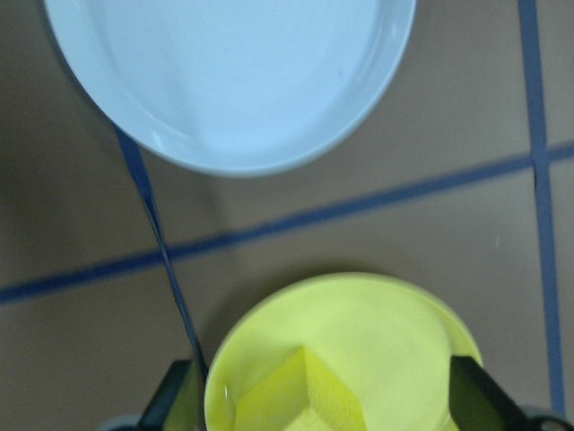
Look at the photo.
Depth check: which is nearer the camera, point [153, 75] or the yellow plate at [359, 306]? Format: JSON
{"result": "point [153, 75]"}
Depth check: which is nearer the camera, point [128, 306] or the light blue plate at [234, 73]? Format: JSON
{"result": "light blue plate at [234, 73]"}
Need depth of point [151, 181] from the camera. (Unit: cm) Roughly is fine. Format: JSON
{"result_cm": 25}
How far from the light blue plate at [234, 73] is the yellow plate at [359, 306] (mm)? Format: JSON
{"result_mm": 165}
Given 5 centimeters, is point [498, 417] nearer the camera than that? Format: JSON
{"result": false}
